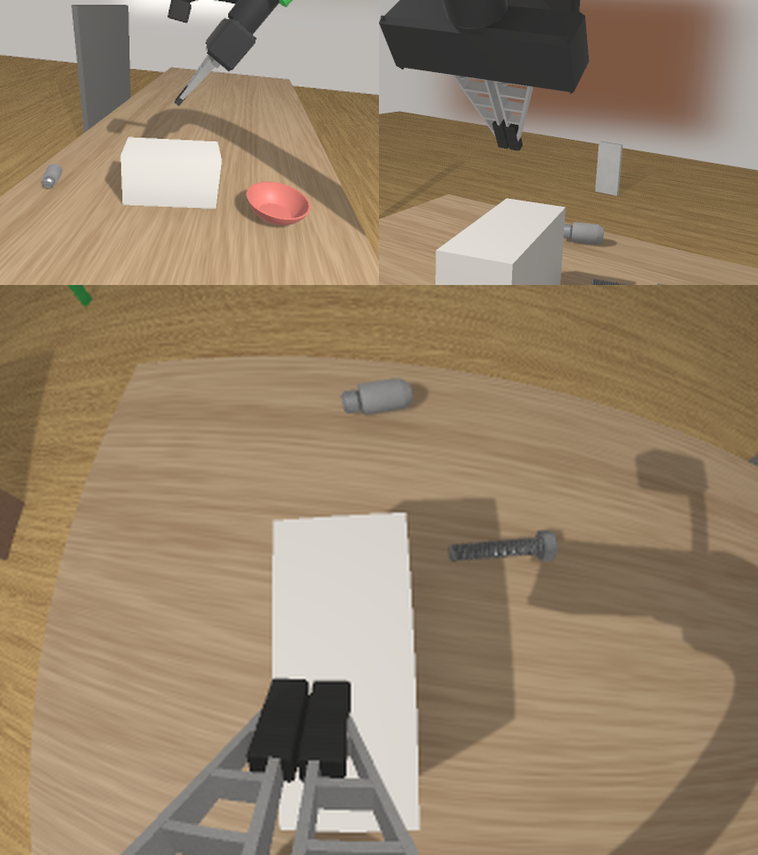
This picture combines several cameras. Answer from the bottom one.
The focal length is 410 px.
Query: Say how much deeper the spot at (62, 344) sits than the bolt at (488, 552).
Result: 121.0 cm
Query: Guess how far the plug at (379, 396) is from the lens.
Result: 28.1 cm
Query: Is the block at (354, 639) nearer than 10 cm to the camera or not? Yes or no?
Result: No
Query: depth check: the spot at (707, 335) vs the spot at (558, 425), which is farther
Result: The spot at (707, 335)
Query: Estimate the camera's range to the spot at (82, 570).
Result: 27.7 cm
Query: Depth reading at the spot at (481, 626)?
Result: 26.2 cm
